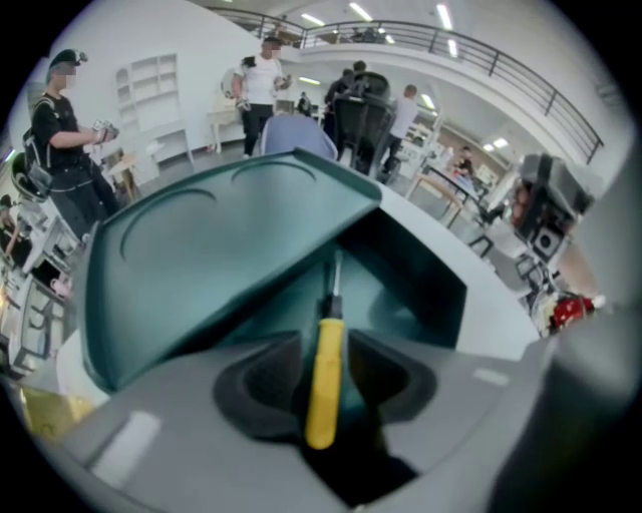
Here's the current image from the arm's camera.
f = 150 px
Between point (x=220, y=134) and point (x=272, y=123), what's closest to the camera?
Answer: It's point (x=272, y=123).
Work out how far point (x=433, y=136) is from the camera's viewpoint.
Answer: 2.20 m from the camera.
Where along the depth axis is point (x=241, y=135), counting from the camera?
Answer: Around 2.44 m.
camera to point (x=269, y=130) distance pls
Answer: It's 0.54 m away.
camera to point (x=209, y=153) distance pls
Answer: Roughly 2.05 m from the viewpoint.
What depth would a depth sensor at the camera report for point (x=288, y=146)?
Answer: Maybe 0.63 m.
